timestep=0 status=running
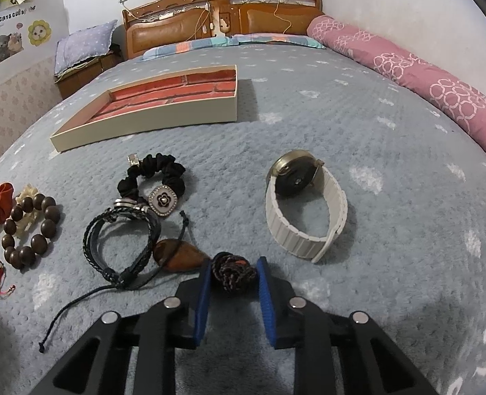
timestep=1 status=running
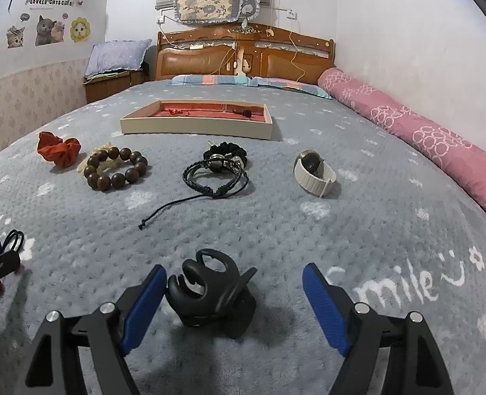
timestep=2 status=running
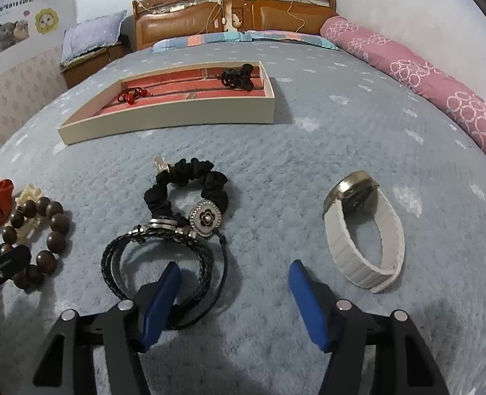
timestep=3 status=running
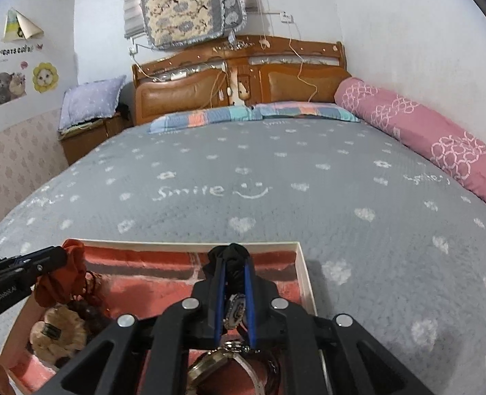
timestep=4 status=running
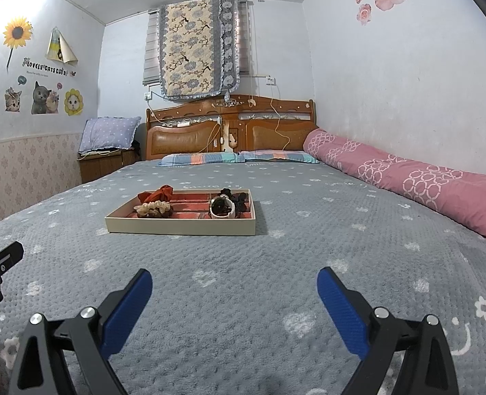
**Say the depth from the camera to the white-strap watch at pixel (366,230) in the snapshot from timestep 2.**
13.6 centimetres

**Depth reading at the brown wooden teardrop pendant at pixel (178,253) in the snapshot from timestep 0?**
12.6 centimetres

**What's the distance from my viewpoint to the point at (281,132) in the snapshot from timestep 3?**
86.2 centimetres

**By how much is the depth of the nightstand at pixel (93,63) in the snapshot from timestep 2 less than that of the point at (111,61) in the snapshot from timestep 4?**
64.6 centimetres

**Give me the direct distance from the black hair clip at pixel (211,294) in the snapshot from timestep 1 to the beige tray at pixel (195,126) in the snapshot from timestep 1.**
36.5 centimetres

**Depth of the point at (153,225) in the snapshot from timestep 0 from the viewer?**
12.9 centimetres

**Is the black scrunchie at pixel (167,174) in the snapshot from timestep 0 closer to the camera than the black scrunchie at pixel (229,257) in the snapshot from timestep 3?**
no

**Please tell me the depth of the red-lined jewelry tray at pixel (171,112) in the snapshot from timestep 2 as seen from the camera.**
22.6 centimetres

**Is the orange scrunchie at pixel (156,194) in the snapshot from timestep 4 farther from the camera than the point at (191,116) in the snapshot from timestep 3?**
no

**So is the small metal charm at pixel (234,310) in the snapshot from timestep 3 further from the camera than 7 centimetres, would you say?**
yes

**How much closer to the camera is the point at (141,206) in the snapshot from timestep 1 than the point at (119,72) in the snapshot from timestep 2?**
50.2 centimetres

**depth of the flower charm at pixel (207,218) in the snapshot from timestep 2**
13.6 centimetres

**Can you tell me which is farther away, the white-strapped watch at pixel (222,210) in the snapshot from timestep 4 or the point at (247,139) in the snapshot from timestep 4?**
the point at (247,139) in the snapshot from timestep 4

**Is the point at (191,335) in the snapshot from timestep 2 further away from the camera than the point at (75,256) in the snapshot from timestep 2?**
no

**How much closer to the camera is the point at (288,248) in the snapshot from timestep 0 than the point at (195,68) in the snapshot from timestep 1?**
156.7 centimetres

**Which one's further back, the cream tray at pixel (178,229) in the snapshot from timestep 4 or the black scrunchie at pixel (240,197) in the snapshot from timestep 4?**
the black scrunchie

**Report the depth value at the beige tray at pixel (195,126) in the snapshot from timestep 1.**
39.9 centimetres

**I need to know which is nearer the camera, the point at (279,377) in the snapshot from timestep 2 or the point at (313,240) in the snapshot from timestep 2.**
the point at (279,377) in the snapshot from timestep 2

